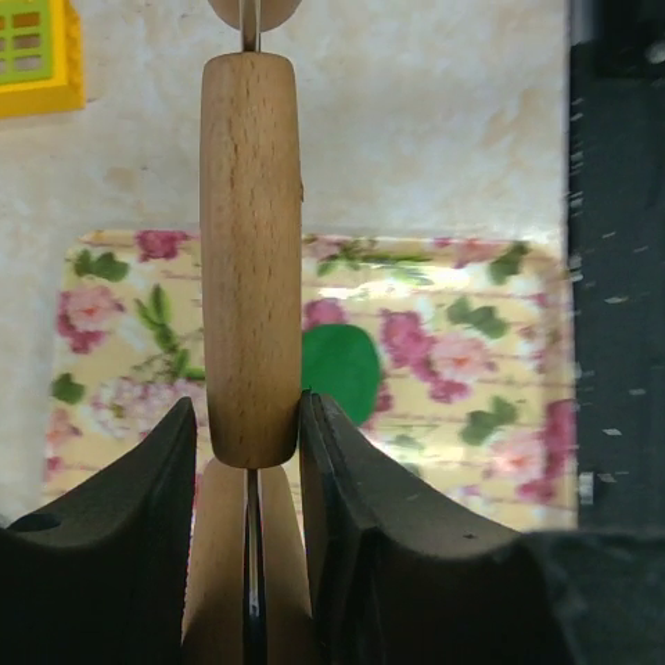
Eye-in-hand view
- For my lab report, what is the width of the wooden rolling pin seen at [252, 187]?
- 0.022 meters.
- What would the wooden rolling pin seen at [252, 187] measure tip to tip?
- 0.090 meters.
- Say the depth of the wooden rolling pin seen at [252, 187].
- 0.129 meters.
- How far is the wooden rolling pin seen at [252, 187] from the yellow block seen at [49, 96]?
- 0.296 meters.
